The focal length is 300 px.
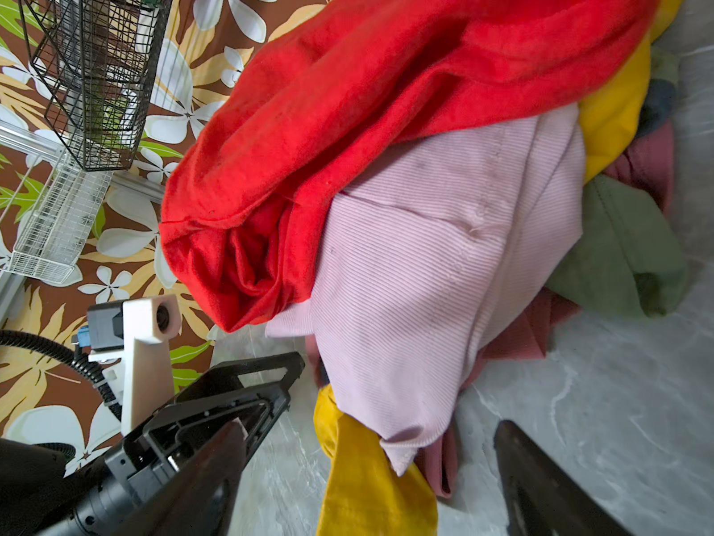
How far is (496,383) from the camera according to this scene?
8.30 inches

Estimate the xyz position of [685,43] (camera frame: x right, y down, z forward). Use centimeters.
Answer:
(20.1, -12.8, 17.6)

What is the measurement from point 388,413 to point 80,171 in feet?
2.616

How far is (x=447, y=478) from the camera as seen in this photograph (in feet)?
0.658

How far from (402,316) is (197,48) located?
0.600 metres

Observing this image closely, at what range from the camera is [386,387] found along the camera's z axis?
0.509 feet

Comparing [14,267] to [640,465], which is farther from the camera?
[14,267]

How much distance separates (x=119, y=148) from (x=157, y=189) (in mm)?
334

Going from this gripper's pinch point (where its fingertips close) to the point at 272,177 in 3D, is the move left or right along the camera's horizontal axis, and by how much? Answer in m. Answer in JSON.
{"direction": "left", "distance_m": 0.038}

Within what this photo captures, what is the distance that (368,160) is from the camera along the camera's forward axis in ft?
0.436

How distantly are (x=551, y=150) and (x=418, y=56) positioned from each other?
0.083 m

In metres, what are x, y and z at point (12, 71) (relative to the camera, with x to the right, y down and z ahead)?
(-0.627, -0.336, 0.569)

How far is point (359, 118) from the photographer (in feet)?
0.377

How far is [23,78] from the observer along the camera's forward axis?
1.914 ft

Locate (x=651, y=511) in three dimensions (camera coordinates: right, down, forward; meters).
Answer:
(0.141, 0.109, 0.139)

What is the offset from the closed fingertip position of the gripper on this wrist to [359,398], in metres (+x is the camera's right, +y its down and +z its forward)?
(-0.001, 0.018, 0.073)

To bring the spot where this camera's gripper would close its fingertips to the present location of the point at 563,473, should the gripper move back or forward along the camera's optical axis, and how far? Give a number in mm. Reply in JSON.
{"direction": "back", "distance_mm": 28}

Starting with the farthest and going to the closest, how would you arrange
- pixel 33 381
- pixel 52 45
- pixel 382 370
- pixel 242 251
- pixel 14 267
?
1. pixel 33 381
2. pixel 14 267
3. pixel 52 45
4. pixel 242 251
5. pixel 382 370

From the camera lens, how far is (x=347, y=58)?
0.105m

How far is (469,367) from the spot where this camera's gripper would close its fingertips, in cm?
5.6

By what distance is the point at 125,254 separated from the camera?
796 millimetres

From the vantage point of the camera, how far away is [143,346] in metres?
0.214

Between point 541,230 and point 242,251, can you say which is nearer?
point 541,230

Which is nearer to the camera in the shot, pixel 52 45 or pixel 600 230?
pixel 600 230

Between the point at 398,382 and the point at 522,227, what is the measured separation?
3.65 inches

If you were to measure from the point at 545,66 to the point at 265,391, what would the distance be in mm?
209

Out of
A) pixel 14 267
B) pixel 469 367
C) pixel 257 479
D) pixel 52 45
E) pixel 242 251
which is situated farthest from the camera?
pixel 14 267
